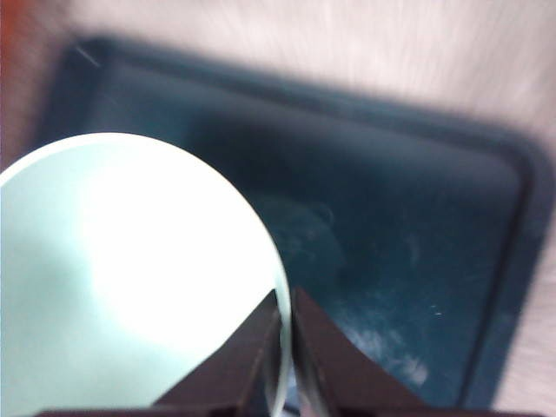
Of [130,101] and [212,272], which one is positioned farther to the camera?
[130,101]

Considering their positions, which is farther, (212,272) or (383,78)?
(383,78)

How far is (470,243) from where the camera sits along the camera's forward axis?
17.1 cm

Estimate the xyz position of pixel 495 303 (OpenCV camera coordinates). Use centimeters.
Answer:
(8.9, 4.1, 16.7)

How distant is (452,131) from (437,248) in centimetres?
5.2

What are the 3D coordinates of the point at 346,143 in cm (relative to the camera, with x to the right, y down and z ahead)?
(2.9, -3.0, 18.5)

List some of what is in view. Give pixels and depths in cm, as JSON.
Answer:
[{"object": "tray", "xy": [400, 226], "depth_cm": 17.8}]

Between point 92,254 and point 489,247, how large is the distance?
0.557ft

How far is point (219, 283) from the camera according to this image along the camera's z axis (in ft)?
0.54

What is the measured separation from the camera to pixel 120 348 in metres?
0.17

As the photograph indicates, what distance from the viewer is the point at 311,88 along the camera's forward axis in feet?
0.62

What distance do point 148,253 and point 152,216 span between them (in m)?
0.02

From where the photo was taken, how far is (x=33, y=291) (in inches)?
6.10

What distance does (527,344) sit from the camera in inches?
6.57

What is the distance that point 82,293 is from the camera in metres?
0.17

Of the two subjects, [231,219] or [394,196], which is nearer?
[231,219]

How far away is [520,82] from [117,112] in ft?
0.65

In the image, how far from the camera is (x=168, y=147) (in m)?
0.12
